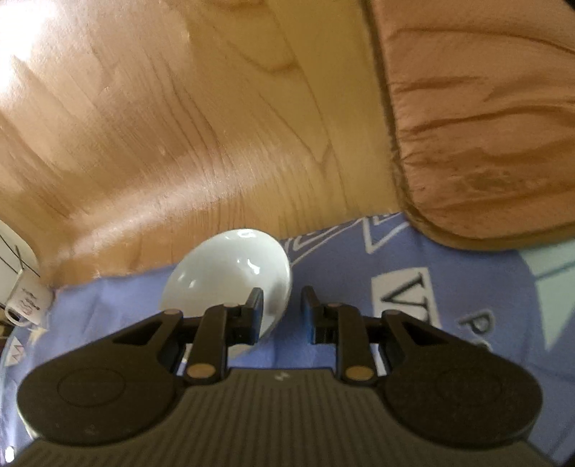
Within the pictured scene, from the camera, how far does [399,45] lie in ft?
0.435

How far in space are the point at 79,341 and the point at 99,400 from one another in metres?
0.300

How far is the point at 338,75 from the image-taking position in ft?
0.552

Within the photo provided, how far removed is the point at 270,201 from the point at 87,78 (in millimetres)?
216

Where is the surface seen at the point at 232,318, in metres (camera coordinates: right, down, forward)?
(-0.016, 0.031, 0.092)

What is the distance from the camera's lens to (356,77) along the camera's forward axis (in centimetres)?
16.7

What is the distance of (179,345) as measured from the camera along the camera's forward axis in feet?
0.250

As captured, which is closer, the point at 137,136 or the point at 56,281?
the point at 137,136

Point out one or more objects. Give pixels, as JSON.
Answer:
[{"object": "white mug", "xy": [26, 305]}]

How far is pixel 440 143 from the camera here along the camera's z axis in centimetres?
16.6

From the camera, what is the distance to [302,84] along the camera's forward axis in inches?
7.01

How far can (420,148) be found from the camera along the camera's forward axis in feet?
0.573

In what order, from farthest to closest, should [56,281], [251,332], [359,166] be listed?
[56,281], [359,166], [251,332]

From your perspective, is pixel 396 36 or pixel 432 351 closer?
pixel 432 351

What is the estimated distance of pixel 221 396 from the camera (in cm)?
4.9

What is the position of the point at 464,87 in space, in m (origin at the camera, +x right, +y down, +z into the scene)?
(0.133, -0.103, 0.136)

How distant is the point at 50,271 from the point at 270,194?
0.509 m

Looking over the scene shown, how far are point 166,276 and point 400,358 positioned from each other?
0.756 ft
